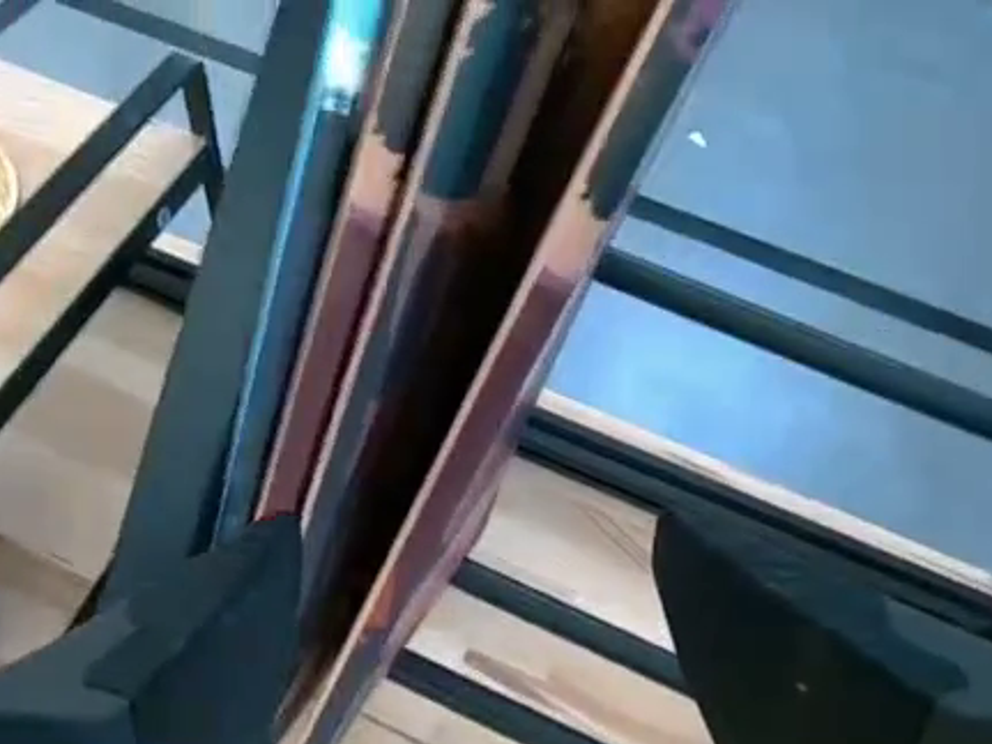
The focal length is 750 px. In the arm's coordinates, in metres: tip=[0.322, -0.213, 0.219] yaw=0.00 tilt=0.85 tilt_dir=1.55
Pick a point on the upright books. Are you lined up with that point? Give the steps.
Upright books: at (459, 300)
Spot straight below the gripper: (427, 723)
Offset right in the image: about -0.004 m
Offset up in the image: about 0.045 m
Image right, in the arm's axes = (cos(yaw), sin(yaw)) = (cos(0.00), sin(0.00)) = (1.000, 0.000)
Image up, in the arm's axes = (-sin(yaw), cos(yaw)) = (0.000, 1.000)
Move = offset right * image right + offset up * image up = -0.004 * (1.000, 0.000) + 0.045 * (0.000, 1.000) = (-0.004, 0.045) m
Goal = tip + move = (0.322, -0.213) + (-0.004, 0.045) = (0.318, -0.168) m
Distance to move = sqrt((-0.004)^2 + 0.045^2) = 0.045 m
Lined up (within 0.02 m)? 0.045 >= 0.02, so no
